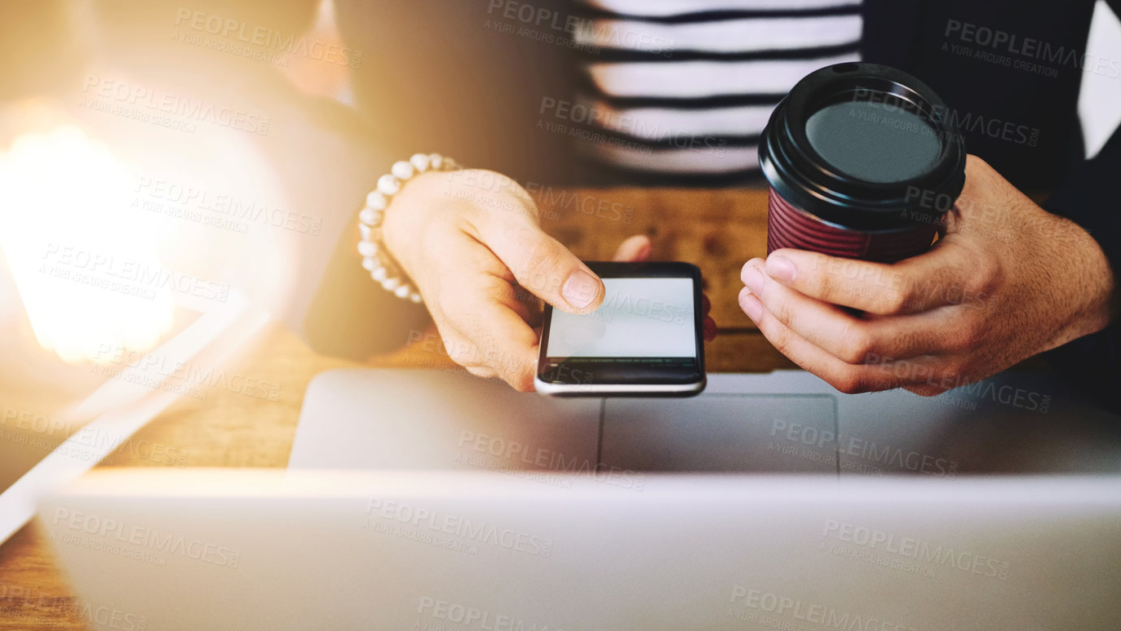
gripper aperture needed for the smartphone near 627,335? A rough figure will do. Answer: 7 cm
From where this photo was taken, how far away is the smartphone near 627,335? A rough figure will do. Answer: 40 cm
